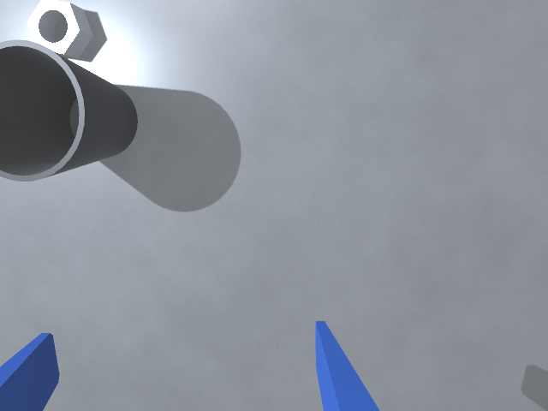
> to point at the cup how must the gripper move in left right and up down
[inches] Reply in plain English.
4.4 inches to the left and 1.8 inches up.
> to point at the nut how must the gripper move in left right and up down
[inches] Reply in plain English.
4.5 inches to the left and 4.1 inches up.
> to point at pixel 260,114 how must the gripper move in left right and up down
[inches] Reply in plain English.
0.9 inches to the right and 1.8 inches up.
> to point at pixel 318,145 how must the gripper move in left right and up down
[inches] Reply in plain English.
2.3 inches to the right and 1.0 inches up.
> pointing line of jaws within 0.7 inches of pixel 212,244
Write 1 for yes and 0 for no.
0
